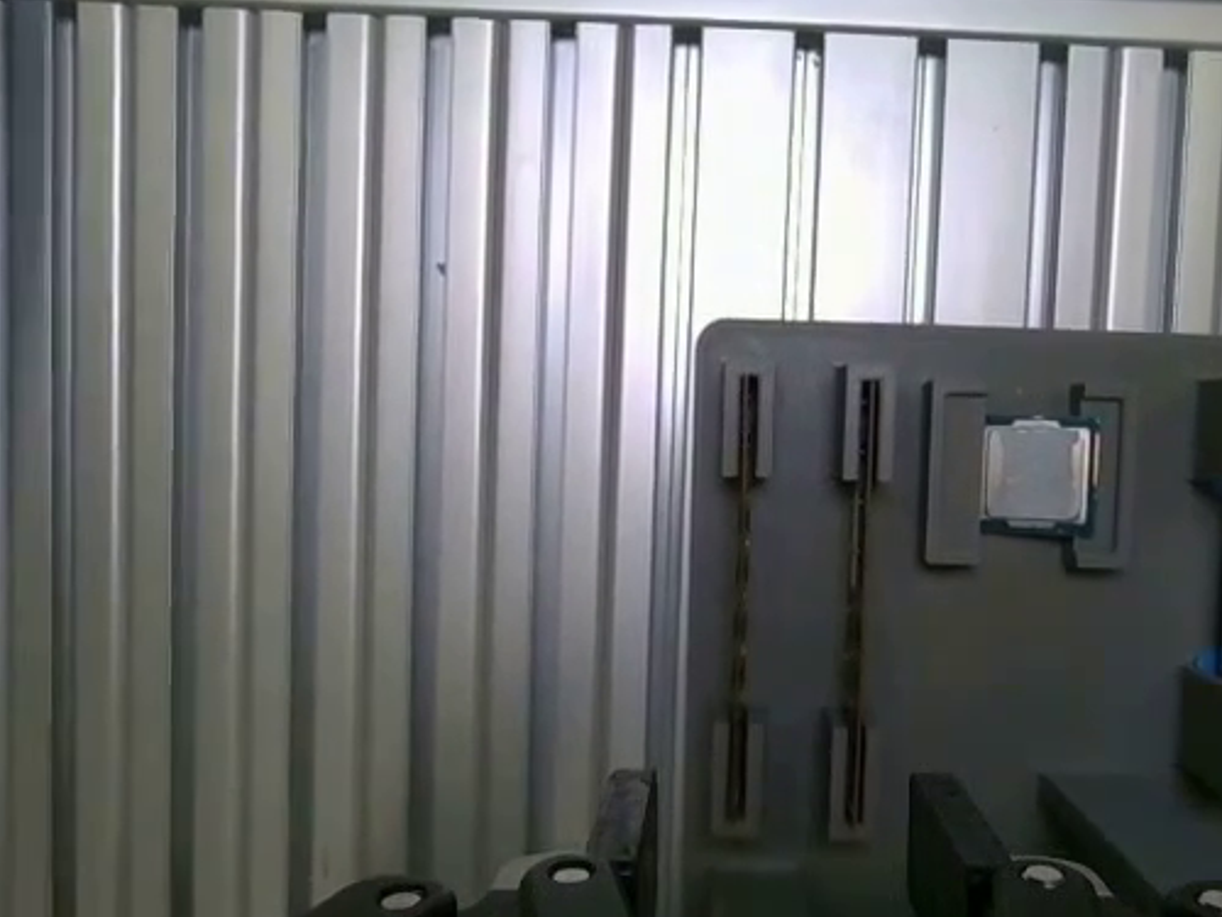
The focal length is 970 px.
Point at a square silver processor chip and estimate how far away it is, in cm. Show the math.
Pixel: (1037, 458)
Edge pixels: (1036, 529), (1041, 419)
Apparent size = sqrt((1041 - 1036)**2 + (529 - 419)**2) = 110 px
Real size ~ 3.4 cm
Depth = focal length * real size / apparent size = 970 * 3.4 / 110 = 30.0 cm
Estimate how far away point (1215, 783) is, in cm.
28.9
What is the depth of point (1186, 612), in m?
0.308
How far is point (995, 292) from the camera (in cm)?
30.8
